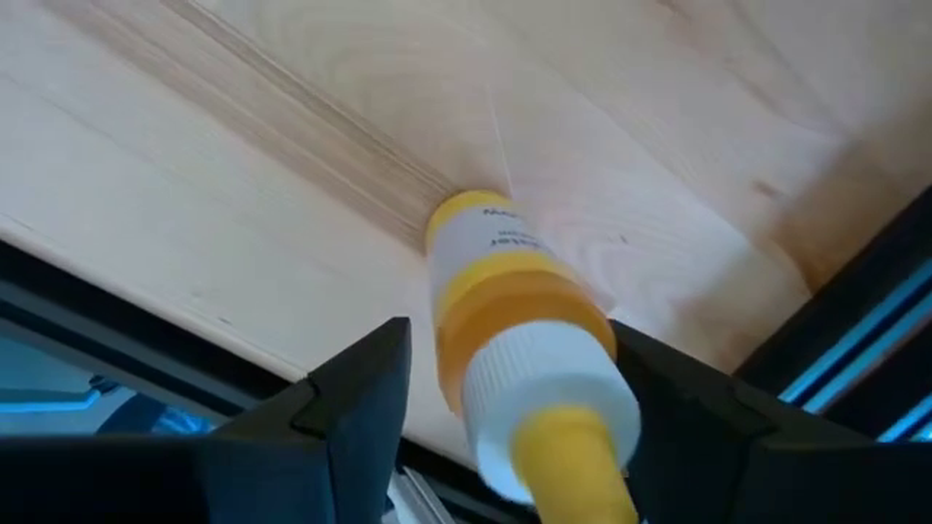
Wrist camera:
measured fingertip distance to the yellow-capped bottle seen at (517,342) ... 1.4 in.
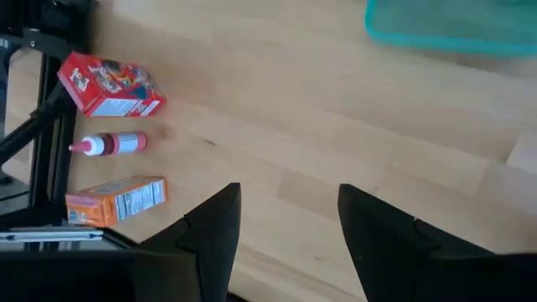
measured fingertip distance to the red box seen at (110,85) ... 13.5 in.
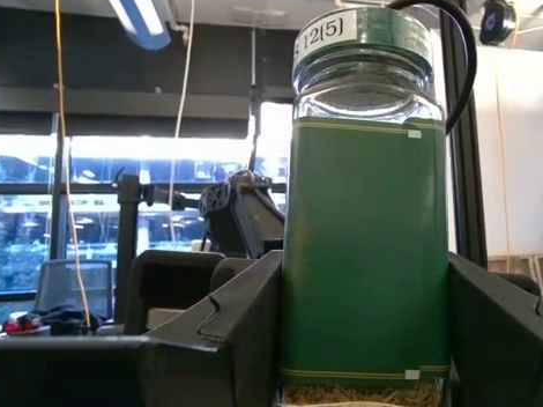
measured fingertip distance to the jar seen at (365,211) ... 1.1 in.
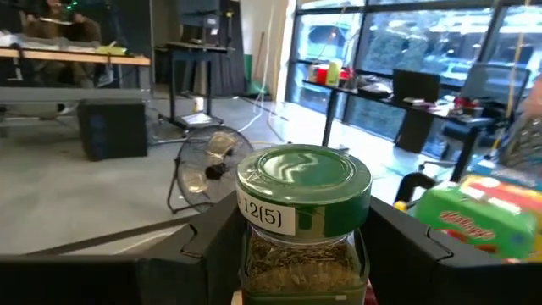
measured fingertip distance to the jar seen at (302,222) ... 1.4 in.
